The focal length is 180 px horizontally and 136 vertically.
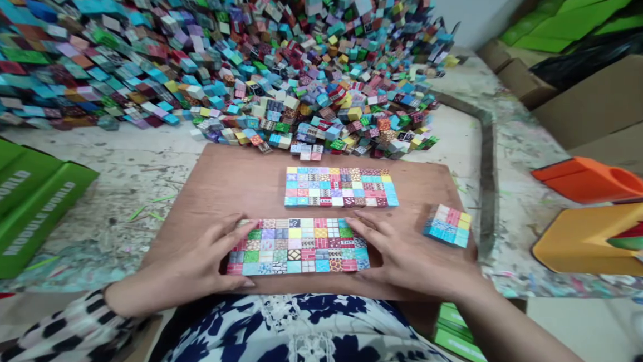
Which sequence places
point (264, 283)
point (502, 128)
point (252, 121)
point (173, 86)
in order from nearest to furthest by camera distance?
point (264, 283) < point (252, 121) < point (173, 86) < point (502, 128)

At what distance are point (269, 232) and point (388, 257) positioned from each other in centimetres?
17.0

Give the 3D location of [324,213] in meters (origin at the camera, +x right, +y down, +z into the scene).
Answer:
(0.005, 0.077, 0.314)

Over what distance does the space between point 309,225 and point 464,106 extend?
63.1 centimetres

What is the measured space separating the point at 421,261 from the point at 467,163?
380 millimetres

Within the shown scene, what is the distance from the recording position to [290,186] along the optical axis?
31.3 cm

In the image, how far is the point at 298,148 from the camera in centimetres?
35.4

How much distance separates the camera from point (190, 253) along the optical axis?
186mm

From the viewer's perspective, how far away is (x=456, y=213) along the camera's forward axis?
0.331 meters

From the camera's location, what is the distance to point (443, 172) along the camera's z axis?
16.20 inches

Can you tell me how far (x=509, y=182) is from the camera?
0.437 metres

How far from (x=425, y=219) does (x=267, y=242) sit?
0.285 metres

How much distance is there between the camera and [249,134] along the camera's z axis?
329mm

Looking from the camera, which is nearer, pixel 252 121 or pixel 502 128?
pixel 252 121

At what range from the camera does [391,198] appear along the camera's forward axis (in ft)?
1.083

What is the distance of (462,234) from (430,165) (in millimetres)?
199

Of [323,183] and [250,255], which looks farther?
[323,183]

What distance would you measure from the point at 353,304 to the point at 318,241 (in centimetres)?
10.9

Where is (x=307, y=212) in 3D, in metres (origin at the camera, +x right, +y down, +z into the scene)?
(-0.026, 0.073, 0.309)

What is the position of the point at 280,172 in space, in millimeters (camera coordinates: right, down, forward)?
(-82, -23, 345)

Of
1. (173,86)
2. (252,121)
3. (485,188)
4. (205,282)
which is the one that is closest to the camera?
(205,282)

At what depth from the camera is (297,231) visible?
269 mm

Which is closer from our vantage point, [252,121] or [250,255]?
[250,255]
